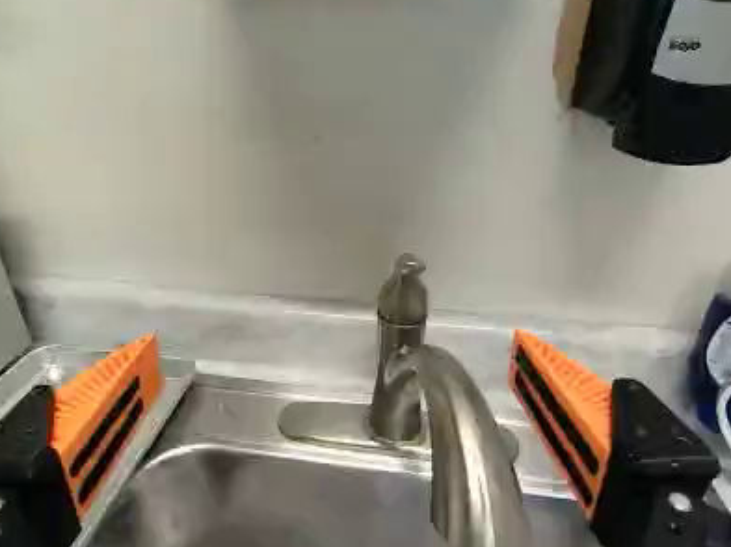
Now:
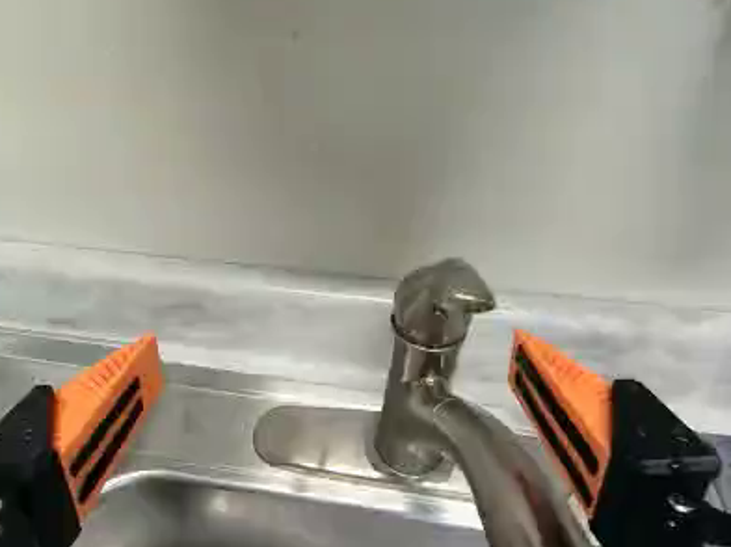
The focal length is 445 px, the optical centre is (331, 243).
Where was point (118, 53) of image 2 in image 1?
[205, 148]
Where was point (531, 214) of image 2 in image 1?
[473, 252]
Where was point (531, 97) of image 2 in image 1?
[461, 175]
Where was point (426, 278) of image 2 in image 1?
[397, 278]
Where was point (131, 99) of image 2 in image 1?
[209, 177]
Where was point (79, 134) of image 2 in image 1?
[169, 200]
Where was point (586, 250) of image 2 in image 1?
[514, 278]
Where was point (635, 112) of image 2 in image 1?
[526, 183]
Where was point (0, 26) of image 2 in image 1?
[133, 132]
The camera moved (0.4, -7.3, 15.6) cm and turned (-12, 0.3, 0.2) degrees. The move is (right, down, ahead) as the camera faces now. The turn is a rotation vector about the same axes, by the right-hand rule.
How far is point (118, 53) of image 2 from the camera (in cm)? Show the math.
Same point in image 1: (205, 148)
Lens distortion: small
Without the rotation = (205, 148) rotated by (12, -0.3, -0.2) degrees = (193, 45)
Shift in x = 193 - 118 = 75 px
Pixels from centre = 193 - 331 = -138 px
Depth = (focal length * move right - pixels from centre * move ahead) / shift = (445 * 0.4 - (-138) * 15.6) / 75 = (178 - (-2152.8)) / 75 = 2330.8 / 75 = 31.1 cm
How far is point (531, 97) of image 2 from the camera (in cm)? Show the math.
Same point in image 1: (461, 175)
Lens distortion: small
Without the rotation = (461, 175) rotated by (12, -0.3, -0.2) degrees = (465, 75)
Shift in x = 465 - 531 = -66 px
Pixels from centre = 465 - 331 = 134 px
Depth = (focal length * move right - pixels from centre * move ahead) / shift = (445 * 0.4 - 134 * 15.6) / (-66) = (178 - 2090.4) / (-66) = -1912.4 / (-66) = 29.0 cm
